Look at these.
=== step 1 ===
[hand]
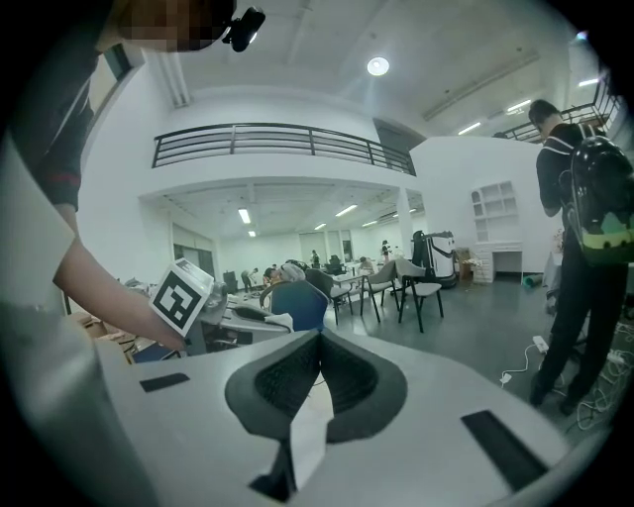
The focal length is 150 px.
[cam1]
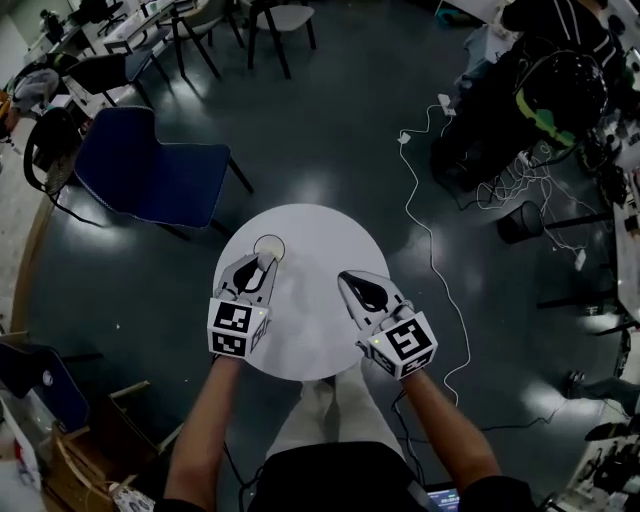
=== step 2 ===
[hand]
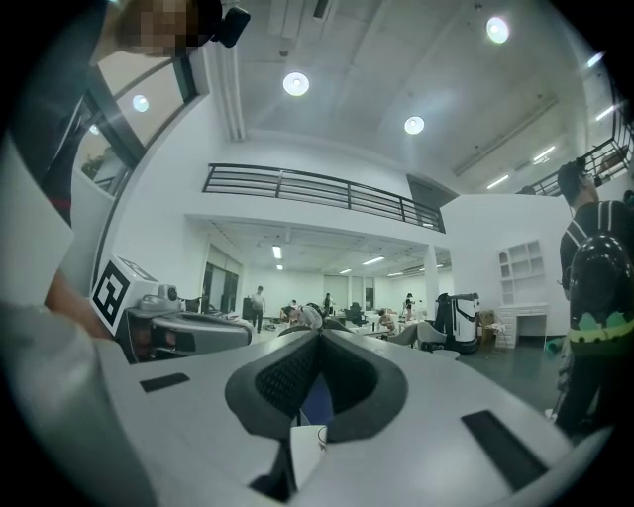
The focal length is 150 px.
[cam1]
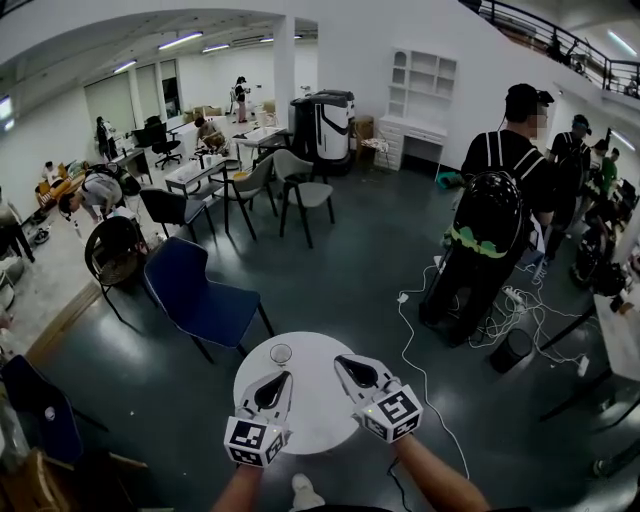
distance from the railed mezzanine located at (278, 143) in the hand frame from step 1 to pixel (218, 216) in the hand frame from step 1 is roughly 3.19 m
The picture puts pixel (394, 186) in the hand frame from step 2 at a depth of 4.67 m.
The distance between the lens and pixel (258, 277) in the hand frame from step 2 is 7.20 m.
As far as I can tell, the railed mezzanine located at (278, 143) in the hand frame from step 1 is 2.93 m from the camera.
